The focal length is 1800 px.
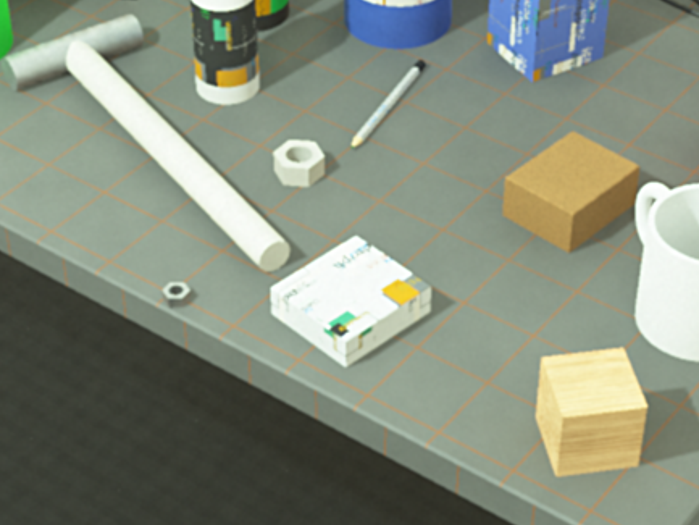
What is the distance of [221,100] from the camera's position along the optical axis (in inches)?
54.75

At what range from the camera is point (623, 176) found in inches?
49.80

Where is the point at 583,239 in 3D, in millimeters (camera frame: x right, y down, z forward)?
(164, -16, 1262)

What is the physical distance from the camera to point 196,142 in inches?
53.33

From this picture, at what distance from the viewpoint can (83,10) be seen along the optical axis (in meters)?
1.493

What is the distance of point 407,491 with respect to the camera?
2287 millimetres

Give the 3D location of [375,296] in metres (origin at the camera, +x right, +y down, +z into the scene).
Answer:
(0.017, 0.022, 1.186)

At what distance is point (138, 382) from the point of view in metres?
2.441

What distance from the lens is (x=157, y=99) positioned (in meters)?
1.397

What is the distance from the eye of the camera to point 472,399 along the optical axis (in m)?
1.146

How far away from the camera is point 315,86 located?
1.410m

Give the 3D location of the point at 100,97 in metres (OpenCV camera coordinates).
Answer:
(-0.188, -0.124, 1.373)
